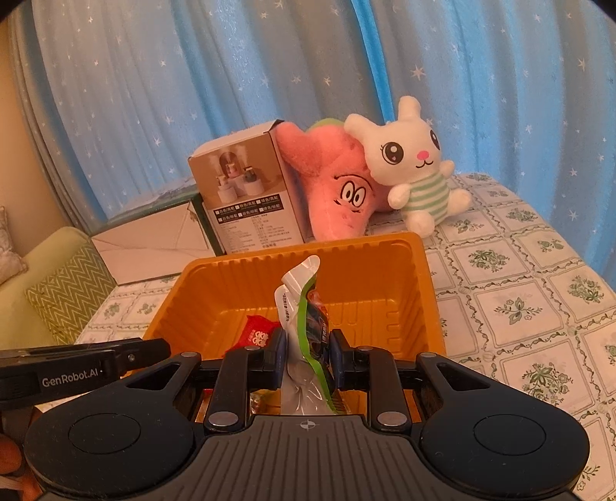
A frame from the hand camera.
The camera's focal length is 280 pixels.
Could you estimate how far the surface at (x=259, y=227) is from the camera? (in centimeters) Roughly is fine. 44cm
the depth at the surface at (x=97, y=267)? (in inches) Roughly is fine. 39in
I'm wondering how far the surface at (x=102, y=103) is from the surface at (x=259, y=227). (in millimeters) 886mm
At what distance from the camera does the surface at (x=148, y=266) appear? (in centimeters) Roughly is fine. 47cm
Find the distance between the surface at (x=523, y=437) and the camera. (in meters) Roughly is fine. 0.04m
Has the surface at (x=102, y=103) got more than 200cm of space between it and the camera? no
